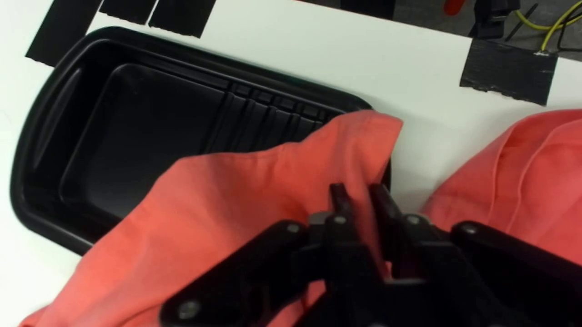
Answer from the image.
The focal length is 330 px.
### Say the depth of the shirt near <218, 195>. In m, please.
0.187

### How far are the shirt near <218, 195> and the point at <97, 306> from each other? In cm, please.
9.5

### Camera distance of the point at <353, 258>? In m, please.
0.097

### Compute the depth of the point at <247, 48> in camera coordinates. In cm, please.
24.9

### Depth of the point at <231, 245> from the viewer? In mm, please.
173

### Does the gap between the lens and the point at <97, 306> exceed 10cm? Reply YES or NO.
YES

